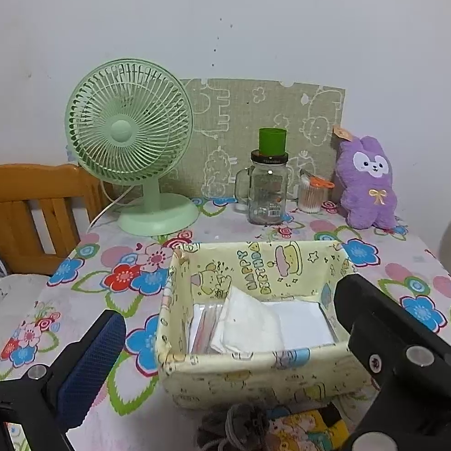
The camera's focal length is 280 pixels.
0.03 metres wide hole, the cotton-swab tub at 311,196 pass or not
no
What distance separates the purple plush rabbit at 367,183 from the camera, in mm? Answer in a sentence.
The depth of the purple plush rabbit at 367,183 is 538 millimetres.
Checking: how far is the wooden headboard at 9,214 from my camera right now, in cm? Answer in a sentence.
The range from the camera to the wooden headboard at 9,214 is 63.9 centimetres.
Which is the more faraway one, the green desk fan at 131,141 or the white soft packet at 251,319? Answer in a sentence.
For the green desk fan at 131,141 versus the white soft packet at 251,319, the deeper object is the green desk fan.
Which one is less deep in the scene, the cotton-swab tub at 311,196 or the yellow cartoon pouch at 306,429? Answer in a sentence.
Depth-wise, of the cotton-swab tub at 311,196 and the yellow cartoon pouch at 306,429, the nearer is the yellow cartoon pouch.
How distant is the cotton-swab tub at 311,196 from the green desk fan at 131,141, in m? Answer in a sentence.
The distance from the green desk fan at 131,141 to the cotton-swab tub at 311,196 is 0.385 metres.
